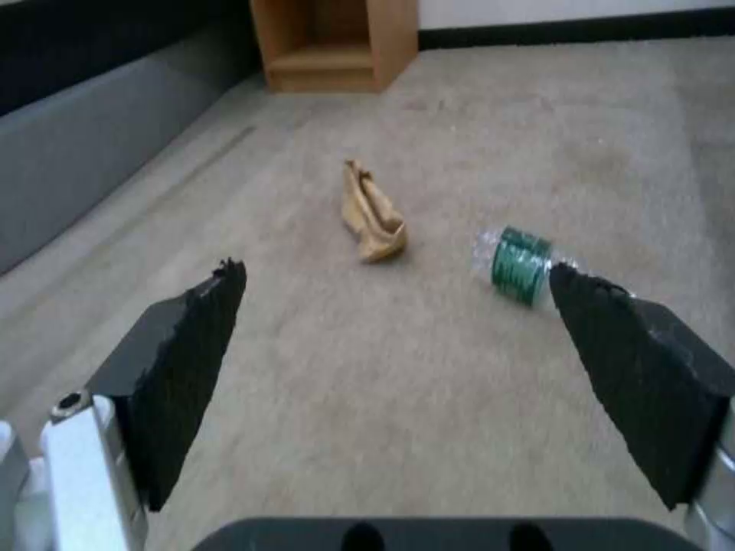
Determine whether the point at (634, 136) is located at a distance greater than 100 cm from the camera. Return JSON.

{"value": false}

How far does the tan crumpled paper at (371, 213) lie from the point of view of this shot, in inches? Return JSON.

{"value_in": 22.3}

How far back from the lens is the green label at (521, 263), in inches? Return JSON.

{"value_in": 16.8}

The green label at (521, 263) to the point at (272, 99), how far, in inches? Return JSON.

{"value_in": 37.9}

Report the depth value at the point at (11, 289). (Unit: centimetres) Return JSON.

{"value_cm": 67.0}

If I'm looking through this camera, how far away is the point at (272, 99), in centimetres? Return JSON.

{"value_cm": 116.1}

